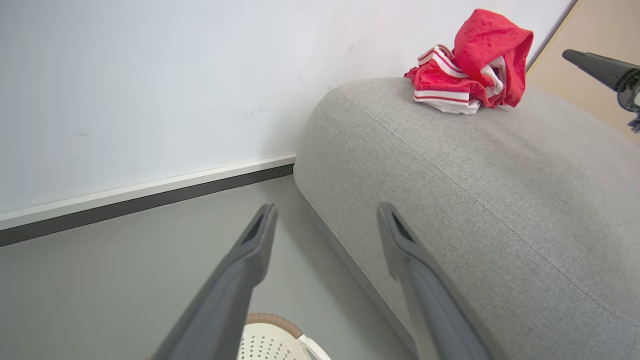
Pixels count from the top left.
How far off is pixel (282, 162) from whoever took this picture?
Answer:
It's 68.3 cm away.
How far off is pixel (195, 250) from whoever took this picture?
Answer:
It's 50.0 cm away.
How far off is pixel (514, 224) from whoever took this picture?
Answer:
It's 26.8 cm away.
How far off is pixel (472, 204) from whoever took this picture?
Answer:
It's 29.0 cm away.
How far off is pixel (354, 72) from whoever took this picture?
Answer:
It's 61.9 cm away.
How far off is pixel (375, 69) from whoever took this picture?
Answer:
It's 65.3 cm away.
